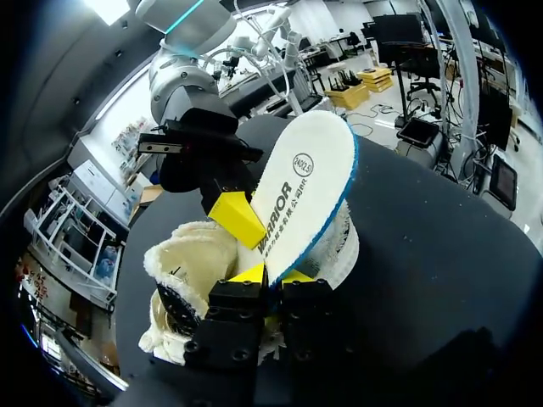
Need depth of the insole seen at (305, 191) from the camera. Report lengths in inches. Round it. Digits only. 3
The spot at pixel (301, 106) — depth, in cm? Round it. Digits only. 159
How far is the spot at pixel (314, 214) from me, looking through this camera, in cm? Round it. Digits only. 8
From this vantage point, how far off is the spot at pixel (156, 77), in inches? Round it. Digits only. 7
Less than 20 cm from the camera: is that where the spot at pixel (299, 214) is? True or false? True.
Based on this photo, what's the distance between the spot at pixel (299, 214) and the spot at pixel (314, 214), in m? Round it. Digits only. 0.01
